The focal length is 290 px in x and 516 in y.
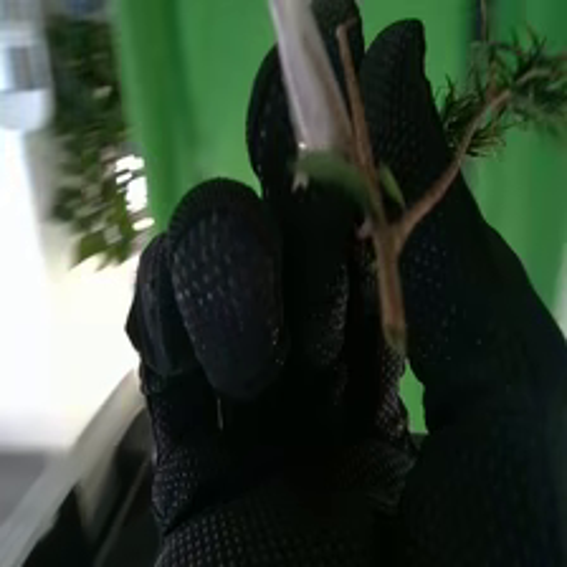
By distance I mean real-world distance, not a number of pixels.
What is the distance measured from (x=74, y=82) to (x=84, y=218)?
58.0cm

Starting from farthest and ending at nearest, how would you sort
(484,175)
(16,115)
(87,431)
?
(87,431), (16,115), (484,175)

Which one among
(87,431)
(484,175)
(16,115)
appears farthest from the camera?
(87,431)

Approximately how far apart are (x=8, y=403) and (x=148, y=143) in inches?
83.23

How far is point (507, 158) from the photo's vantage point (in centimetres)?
111.5

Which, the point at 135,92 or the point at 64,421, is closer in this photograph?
the point at 135,92

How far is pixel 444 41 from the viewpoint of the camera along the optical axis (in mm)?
1048

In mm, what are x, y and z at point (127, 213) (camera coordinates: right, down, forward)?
(-1408, -336, 2526)

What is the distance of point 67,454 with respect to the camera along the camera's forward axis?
2351 mm

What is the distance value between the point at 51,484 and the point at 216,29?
2547 millimetres

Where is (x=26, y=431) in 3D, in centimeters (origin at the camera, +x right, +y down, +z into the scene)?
(-211.5, 69.0, 231.1)

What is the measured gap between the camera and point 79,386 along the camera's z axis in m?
2.423

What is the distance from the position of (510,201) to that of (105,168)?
2668mm

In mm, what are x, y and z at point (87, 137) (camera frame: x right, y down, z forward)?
(-1527, -619, 2175)

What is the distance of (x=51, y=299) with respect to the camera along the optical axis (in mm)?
2150

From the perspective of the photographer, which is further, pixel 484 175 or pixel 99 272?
pixel 99 272

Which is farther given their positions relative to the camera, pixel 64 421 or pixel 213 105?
pixel 64 421

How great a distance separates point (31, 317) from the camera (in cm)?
214.6

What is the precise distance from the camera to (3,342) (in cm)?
217.7

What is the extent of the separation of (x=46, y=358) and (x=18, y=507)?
730 millimetres

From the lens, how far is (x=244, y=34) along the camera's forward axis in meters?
1.179

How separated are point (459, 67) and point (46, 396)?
2988 mm

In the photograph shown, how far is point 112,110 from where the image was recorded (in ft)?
7.425
